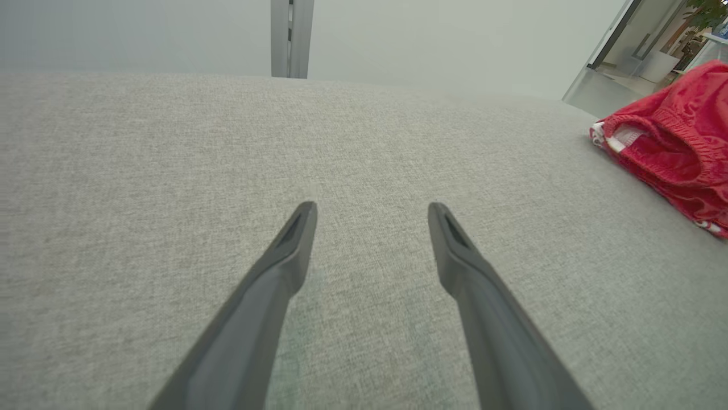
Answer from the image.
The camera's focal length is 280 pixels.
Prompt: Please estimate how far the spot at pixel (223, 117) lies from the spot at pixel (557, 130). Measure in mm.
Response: 380mm

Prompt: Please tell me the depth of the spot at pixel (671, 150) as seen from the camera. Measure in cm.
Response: 27.7cm

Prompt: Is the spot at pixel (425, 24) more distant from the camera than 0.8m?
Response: No

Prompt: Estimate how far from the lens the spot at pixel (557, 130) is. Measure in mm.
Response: 347mm

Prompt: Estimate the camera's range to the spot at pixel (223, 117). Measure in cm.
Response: 20.5cm

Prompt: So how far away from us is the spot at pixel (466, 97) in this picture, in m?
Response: 0.372m

